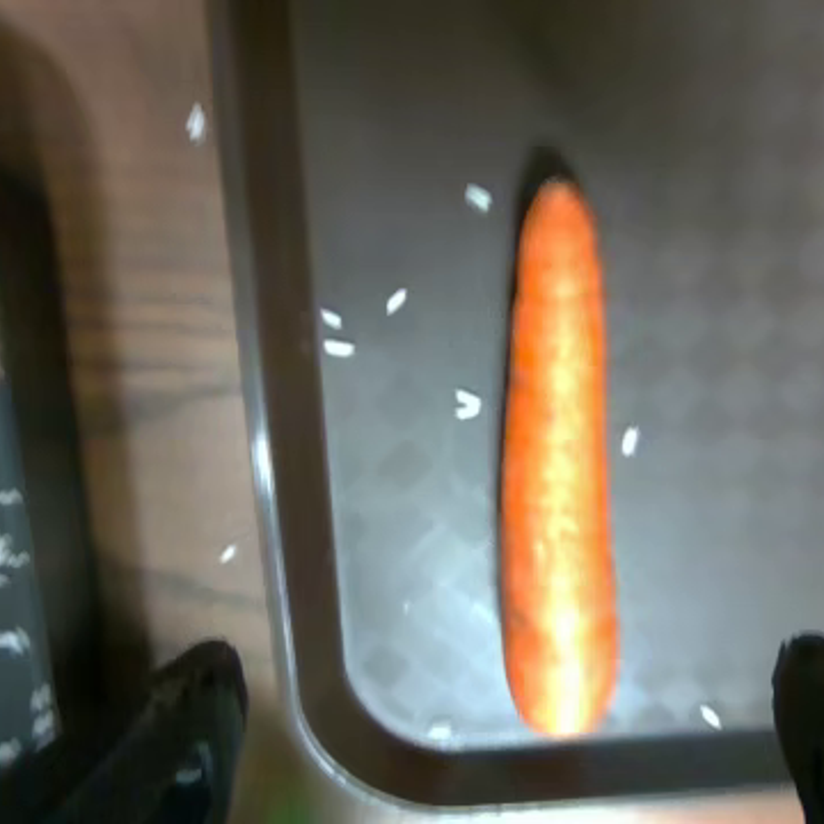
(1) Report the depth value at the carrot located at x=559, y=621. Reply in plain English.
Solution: The distance from the camera to the carrot located at x=559, y=621 is 181 millimetres.
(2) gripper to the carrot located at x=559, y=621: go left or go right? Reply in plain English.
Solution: From the hand's current position, the carrot located at x=559, y=621 is to the right.
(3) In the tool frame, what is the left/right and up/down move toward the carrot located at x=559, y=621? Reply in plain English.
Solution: Aligning the claw with the carrot located at x=559, y=621 in the tool frame takes 12 millimetres right and 53 millimetres down.
